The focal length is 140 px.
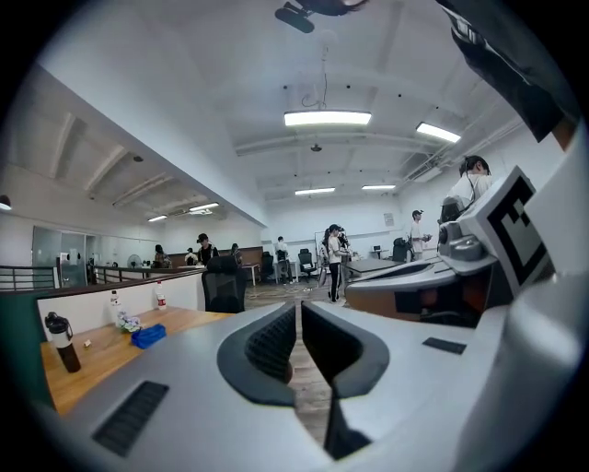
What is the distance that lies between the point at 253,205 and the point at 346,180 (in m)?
3.096

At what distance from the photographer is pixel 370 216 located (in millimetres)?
5066

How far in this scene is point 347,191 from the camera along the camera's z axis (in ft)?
16.025

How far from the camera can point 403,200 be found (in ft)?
15.832

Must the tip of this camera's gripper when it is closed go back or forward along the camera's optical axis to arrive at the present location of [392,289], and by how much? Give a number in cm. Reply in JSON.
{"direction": "back", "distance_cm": 2.0}

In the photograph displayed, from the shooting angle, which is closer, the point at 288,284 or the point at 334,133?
the point at 334,133

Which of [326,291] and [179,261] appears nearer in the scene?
[326,291]

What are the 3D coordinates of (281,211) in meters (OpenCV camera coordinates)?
(-0.529, -0.905, 5.200)

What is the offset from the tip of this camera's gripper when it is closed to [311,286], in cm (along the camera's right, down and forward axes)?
(48.2, 146.5, 387.7)

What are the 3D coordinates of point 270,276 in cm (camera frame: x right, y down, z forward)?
(-90.7, 148.0, 488.8)

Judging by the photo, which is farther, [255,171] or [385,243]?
[385,243]

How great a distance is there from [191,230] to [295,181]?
13.634ft

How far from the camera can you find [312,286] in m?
3.968

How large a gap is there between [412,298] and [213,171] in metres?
2.475

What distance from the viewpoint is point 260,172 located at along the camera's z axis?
3.678 m

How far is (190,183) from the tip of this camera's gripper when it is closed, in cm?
207.7

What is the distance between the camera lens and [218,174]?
2.025m

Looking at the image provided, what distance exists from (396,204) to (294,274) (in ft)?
16.884

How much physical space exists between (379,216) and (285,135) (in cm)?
458.1

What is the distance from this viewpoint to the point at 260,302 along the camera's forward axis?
295.1cm

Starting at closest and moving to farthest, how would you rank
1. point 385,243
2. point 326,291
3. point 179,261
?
point 326,291 → point 179,261 → point 385,243

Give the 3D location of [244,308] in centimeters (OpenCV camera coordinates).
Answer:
(-49.9, 71.8, 123.0)

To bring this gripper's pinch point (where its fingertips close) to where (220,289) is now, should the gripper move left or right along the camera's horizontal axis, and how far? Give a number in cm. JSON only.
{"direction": "left", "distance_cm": 76.8}

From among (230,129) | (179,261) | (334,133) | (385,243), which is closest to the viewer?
(230,129)

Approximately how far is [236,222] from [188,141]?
12.850 ft

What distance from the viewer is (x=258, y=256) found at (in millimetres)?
4991

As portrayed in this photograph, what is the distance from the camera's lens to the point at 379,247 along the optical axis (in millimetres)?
4841
